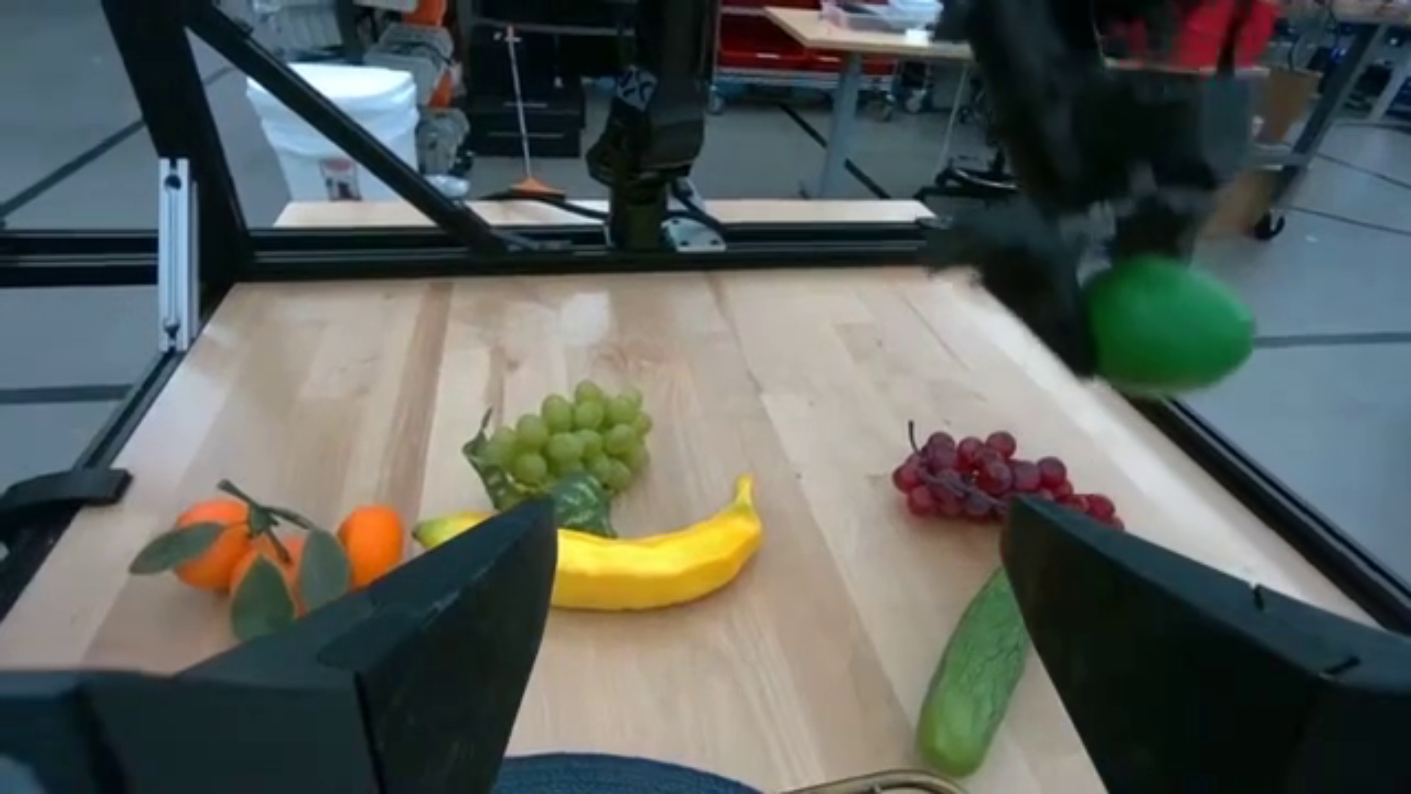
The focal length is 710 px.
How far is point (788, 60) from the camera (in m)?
4.131
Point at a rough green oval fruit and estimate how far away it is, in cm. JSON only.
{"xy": [1169, 318], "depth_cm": 32.8}
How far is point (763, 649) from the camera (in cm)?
35.9
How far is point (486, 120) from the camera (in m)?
3.323
